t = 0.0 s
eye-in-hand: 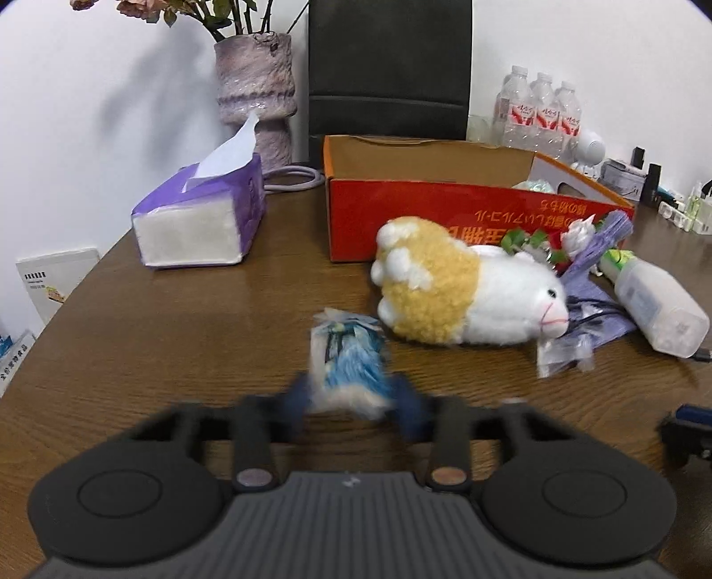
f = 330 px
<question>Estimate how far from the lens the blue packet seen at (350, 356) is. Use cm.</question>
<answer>approximately 13.7 centimeters</answer>
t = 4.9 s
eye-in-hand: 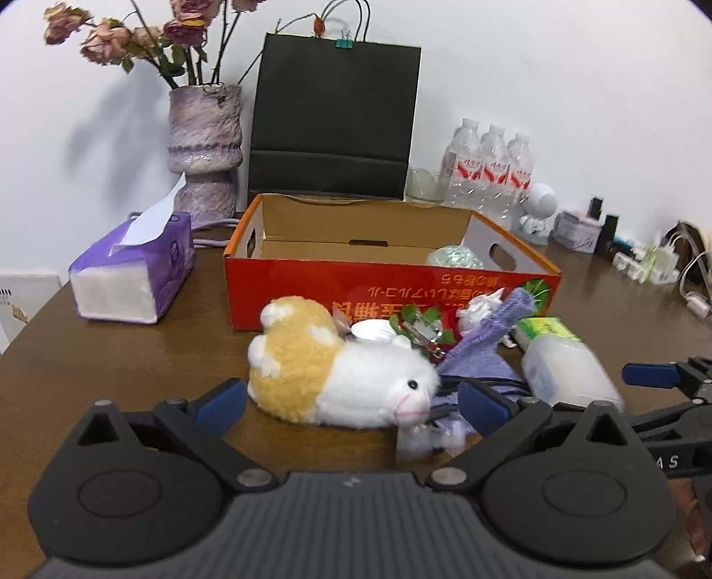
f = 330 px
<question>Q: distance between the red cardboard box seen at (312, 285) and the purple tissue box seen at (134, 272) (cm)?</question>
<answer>approximately 16.2 centimeters</answer>
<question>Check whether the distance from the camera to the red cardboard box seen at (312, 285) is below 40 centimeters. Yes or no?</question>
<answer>yes</answer>
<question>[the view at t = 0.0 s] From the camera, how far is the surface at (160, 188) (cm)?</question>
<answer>approximately 25.9 centimeters</answer>
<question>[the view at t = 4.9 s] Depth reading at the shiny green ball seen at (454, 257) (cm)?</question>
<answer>approximately 36.0 centimeters</answer>
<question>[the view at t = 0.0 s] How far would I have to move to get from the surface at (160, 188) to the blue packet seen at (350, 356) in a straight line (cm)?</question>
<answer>approximately 24.9 centimeters</answer>
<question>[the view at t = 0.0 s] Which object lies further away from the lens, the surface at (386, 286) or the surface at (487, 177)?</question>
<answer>the surface at (487, 177)</answer>
